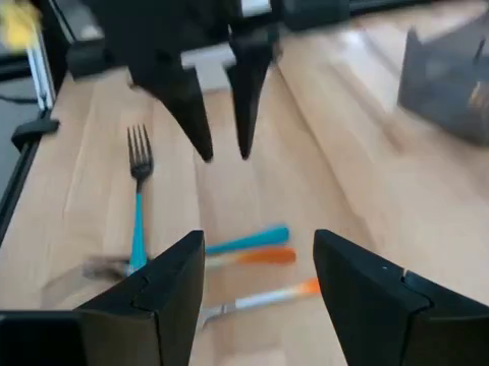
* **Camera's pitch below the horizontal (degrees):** 47°
